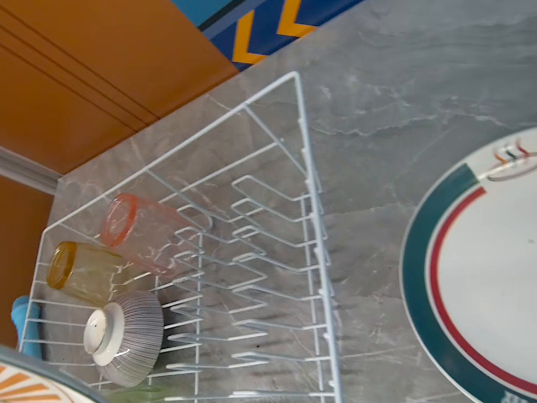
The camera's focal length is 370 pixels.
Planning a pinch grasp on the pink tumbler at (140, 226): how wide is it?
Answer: 7.2 centimetres
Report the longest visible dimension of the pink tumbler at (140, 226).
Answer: 10.4 centimetres
